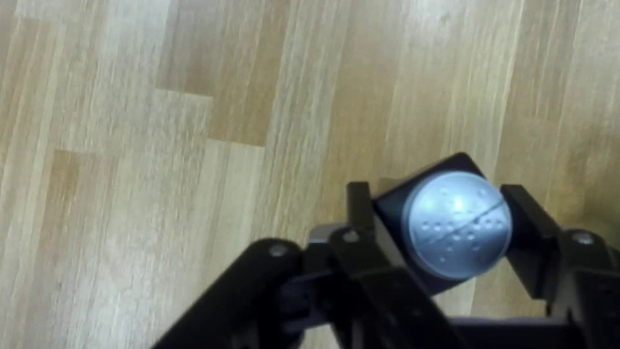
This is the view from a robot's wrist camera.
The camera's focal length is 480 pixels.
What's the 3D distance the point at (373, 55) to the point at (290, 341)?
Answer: 14.5 cm
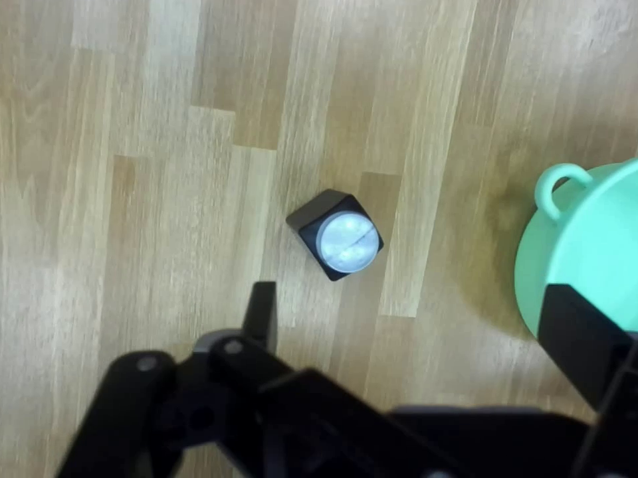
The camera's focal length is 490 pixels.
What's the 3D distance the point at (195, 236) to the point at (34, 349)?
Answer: 11.7 cm
